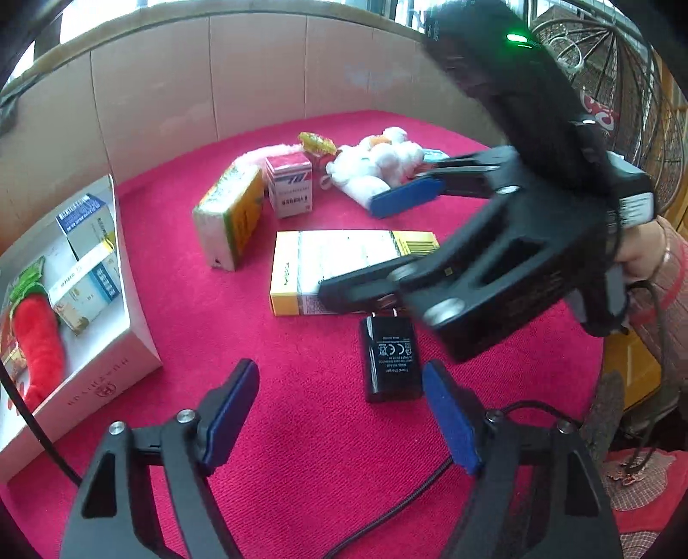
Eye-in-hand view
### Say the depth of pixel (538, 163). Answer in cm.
6.8 centimeters

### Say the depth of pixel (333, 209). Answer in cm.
23.9 centimeters

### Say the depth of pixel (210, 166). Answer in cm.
30.6 centimeters

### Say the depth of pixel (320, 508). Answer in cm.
9.2 centimeters

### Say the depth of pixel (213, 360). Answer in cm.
13.8 centimeters

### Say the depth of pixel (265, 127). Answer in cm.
42.6 centimeters

